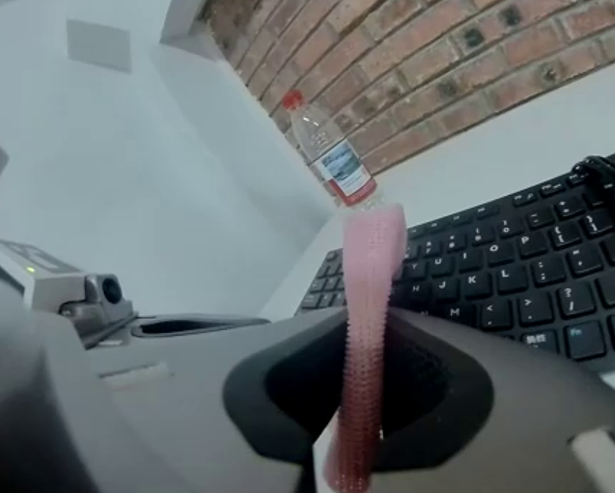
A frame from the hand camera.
From this vantage point, how far off is the point at [369, 244]? (Unit: cm) Roughly is fine. Just the number.
10
The point at [257, 224]: more than 100 cm from the lens or not?
No.
Can you tell how far the point at [290, 137] is from the camera? (Unit: cm) Roughly is fine. Just the number.
58
